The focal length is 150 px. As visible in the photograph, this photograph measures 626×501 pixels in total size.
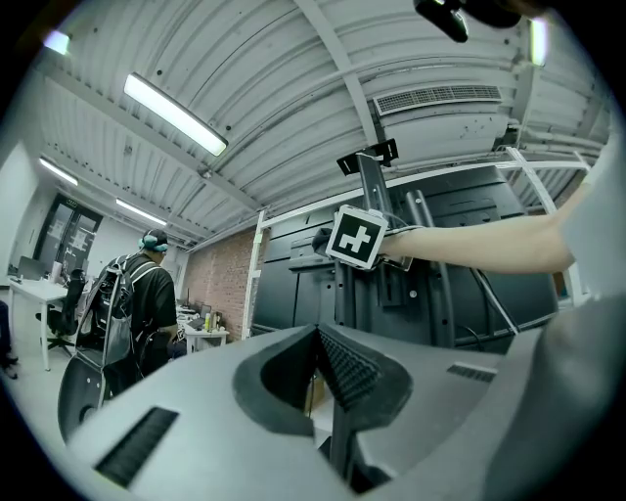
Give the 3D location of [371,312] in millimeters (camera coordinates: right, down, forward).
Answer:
(156, 164, 366)

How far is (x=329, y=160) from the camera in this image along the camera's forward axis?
5.432 ft

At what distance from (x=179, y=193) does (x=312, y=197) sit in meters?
2.515

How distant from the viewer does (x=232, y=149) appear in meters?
1.470

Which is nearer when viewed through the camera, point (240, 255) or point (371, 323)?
point (371, 323)

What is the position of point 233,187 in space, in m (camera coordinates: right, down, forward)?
(-1.258, -1.016, 2.058)

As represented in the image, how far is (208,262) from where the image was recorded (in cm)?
316.6

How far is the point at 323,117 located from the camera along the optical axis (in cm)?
116.2

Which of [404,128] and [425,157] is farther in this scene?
[425,157]

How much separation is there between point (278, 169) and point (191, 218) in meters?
2.755

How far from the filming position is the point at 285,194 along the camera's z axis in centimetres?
226.3

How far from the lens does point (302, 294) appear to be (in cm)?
54.4

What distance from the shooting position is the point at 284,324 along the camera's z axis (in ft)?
1.760

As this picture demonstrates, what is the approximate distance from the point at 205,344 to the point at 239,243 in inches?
83.25

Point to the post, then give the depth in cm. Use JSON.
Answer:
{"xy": [370, 196], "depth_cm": 42.8}

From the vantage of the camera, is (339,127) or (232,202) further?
(232,202)

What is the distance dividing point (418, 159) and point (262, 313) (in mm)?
1838

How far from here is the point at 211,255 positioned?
10.444 feet
